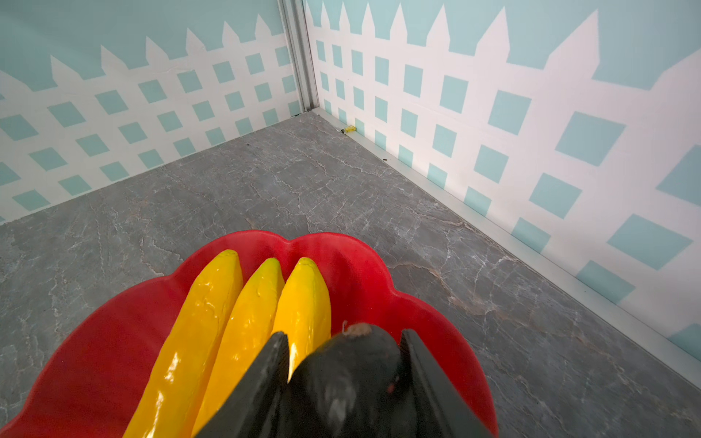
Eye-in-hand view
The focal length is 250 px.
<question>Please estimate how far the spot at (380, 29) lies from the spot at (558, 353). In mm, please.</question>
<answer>Approx. 349mm</answer>
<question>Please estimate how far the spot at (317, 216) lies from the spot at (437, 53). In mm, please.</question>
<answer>Approx. 205mm</answer>
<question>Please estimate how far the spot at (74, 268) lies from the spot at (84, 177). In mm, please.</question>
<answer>Approx. 253mm</answer>
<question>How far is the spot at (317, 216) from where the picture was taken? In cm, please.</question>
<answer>Approx. 28.0cm</answer>
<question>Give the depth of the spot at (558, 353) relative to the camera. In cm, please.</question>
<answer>Approx. 16.3cm</answer>
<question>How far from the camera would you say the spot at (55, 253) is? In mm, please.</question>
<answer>Approx. 287mm</answer>
